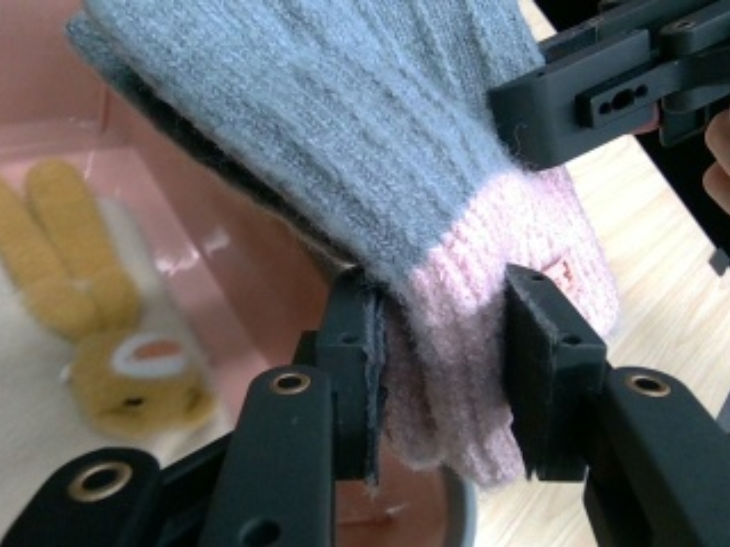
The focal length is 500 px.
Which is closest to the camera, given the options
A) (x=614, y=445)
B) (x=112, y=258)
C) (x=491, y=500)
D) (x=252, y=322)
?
(x=614, y=445)

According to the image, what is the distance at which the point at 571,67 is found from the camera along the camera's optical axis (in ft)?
0.368

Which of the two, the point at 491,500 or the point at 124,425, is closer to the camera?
the point at 124,425

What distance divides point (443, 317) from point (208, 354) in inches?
7.00

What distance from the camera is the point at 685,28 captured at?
10.6cm

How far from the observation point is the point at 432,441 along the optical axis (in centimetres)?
9.6

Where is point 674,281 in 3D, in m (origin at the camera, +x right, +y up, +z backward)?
(0.309, -0.008, -0.475)

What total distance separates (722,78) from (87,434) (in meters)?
0.202

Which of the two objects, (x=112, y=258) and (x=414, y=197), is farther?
(x=112, y=258)

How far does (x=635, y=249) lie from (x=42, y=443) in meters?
0.484

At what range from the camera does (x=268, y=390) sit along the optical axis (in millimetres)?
68

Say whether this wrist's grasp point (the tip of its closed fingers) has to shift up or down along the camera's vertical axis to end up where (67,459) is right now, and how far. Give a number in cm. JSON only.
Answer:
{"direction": "down", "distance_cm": 5.0}

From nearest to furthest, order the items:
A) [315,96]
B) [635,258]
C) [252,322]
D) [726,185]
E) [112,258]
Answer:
1. [315,96]
2. [726,185]
3. [112,258]
4. [252,322]
5. [635,258]

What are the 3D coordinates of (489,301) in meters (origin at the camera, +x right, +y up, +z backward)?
(0.024, -0.005, -0.093)

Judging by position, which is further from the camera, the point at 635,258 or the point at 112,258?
the point at 635,258

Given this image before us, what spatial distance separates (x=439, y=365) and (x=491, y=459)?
0.076ft

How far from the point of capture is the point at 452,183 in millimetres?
92

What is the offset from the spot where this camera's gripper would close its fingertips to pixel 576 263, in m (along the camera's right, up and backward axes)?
(0.035, 0.010, -0.005)

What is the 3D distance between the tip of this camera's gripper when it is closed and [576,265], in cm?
3.7

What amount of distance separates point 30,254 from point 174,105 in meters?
0.151

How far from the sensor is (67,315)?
0.595 feet

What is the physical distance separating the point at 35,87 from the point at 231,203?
10.3 centimetres

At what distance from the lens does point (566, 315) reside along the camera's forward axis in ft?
0.260

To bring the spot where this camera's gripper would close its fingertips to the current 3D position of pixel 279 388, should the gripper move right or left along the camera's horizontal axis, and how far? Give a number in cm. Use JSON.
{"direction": "left", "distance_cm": 2.8}

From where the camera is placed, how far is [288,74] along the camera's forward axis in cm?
8.6

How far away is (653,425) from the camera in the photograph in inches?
2.35

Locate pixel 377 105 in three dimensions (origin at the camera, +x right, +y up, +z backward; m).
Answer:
(0.002, 0.031, -0.091)
